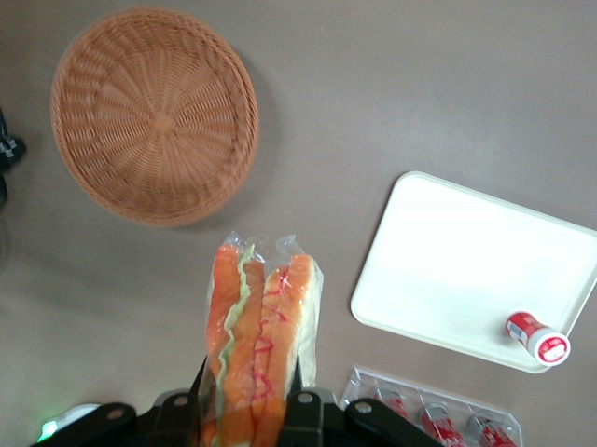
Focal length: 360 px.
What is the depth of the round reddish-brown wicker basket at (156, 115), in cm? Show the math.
True size ≈ 29.3 cm
Opposite edges: (50, 117), (257, 117)
Size in pixels = 257 - 50 = 207 px
Distance from the camera = focal length * true size / size in pixels = 360 * 29.3 / 207 = 51.0 cm
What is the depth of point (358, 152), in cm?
56.4
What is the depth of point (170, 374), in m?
0.64
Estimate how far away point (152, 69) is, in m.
0.53
